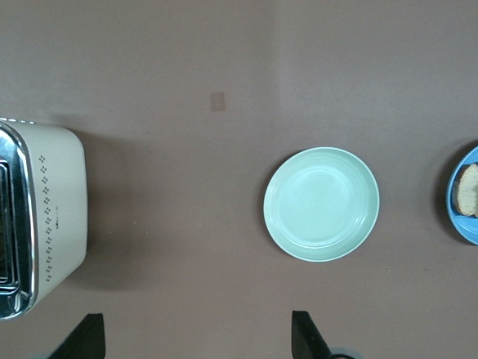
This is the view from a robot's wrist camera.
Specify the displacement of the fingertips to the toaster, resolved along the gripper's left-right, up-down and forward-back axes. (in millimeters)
left 216 millimeters, up 75 millimeters, forward 202 millimeters
